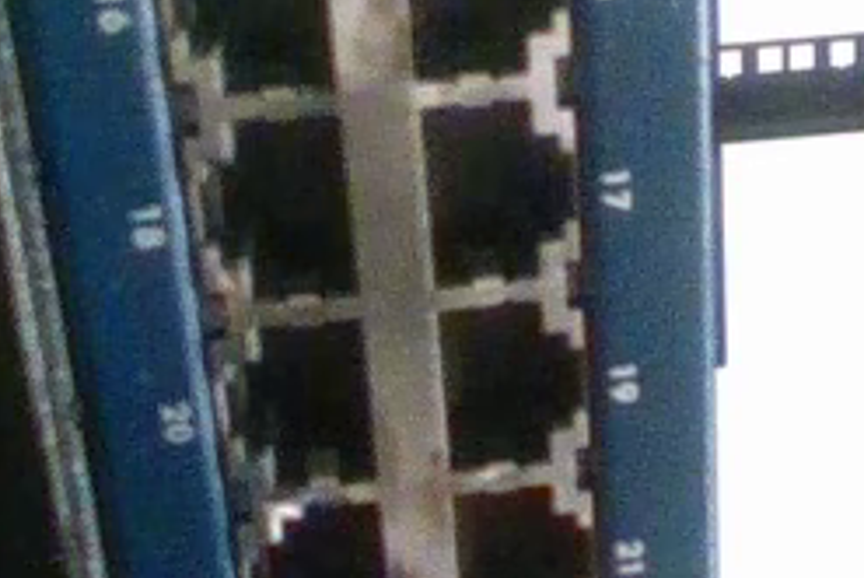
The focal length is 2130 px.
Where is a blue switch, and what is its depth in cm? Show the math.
Location: (648, 278)
Endpoints: (96, 471), (713, 385)
Span in pixels = √((713 - 96)² + (471 - 385)²) = 623 px
Actual span ≈ 4.3 cm
Distance = focal length × actual span / span in pixels = 2130 × 4.3 / 623 = 14.7 cm
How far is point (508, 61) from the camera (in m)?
0.138
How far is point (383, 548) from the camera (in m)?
0.153
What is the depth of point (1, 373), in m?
0.132
